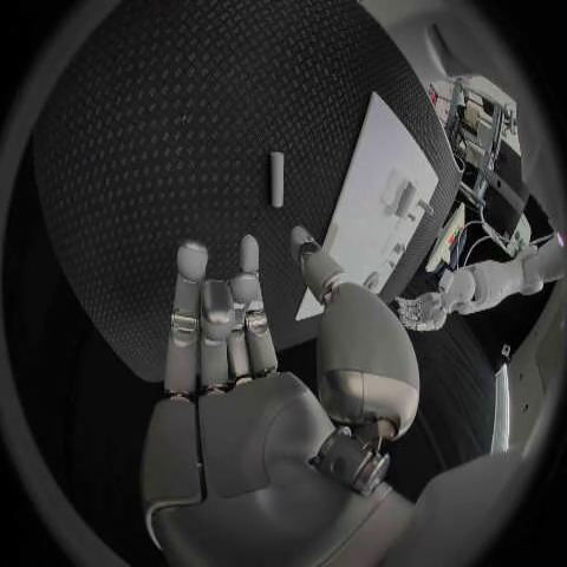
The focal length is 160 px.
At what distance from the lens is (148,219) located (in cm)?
13.4

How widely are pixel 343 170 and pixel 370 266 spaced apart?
247 millimetres

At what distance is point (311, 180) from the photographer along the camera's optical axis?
0.19m

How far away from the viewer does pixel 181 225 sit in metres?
0.15

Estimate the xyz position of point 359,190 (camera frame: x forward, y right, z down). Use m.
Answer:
(0.220, 0.129, -0.118)

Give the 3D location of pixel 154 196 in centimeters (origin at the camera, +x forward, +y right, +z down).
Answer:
(12.5, -13.0, -7.1)

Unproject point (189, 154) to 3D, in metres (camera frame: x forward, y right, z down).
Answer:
(0.120, -0.087, -0.099)

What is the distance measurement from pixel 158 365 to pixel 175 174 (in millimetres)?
305

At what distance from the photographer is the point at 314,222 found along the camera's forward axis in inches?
9.18

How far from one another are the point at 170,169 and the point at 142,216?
5.3 centimetres

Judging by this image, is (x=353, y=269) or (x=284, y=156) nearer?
(x=284, y=156)

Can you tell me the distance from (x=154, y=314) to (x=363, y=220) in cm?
37.9

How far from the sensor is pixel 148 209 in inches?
5.06

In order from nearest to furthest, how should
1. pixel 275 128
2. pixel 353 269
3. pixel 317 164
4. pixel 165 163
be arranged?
pixel 165 163 < pixel 275 128 < pixel 317 164 < pixel 353 269

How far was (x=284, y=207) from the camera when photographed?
0.650 ft

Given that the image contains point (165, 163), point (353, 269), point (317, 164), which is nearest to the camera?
point (165, 163)

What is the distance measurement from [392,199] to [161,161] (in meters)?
0.37

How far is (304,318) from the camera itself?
38.6 centimetres

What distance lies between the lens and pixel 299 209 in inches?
8.22

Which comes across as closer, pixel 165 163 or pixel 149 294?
pixel 165 163

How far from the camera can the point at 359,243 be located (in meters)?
0.30

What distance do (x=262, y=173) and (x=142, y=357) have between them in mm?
336

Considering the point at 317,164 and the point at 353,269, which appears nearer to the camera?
the point at 317,164
